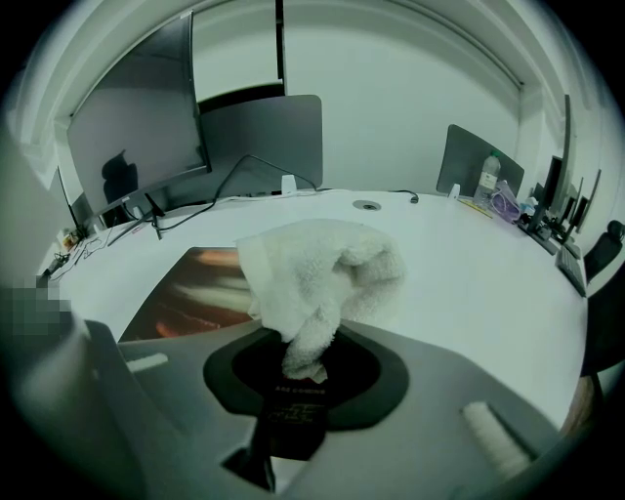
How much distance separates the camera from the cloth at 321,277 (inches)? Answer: 3.3 inches
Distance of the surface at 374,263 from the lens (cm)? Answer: 10.2 centimeters
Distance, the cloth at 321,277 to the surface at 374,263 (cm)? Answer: 4.4 centimeters
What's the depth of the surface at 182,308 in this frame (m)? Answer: 0.107 meters
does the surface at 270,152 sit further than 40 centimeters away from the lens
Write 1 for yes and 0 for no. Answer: 0
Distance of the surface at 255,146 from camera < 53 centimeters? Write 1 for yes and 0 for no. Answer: 1
